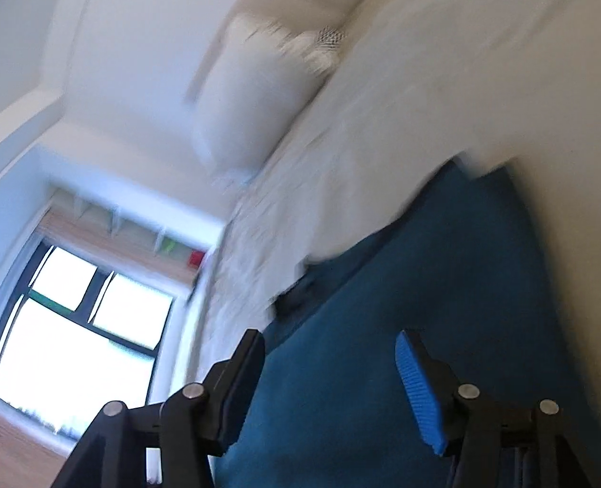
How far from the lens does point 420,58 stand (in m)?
0.36

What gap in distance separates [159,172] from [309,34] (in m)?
1.67

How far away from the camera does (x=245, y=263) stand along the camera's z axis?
30.28 inches

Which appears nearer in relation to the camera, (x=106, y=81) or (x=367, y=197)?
(x=367, y=197)

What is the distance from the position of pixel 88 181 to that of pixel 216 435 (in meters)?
2.73

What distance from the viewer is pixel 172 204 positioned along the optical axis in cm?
218.7

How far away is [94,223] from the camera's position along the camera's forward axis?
2.45 m

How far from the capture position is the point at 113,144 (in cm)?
217.7

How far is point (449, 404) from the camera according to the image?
0.199ft

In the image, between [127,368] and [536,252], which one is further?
[127,368]

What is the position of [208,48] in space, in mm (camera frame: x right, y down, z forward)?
(-689, -1385, 1681)

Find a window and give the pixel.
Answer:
[76,338]

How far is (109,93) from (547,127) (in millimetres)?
2824

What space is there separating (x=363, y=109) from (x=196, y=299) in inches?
82.73

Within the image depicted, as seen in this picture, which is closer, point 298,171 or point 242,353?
point 242,353

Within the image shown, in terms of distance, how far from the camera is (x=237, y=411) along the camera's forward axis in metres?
0.08

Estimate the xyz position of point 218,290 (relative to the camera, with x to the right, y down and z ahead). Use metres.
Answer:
(-0.283, 0.155, 0.979)

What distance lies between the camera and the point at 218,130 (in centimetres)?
118.1
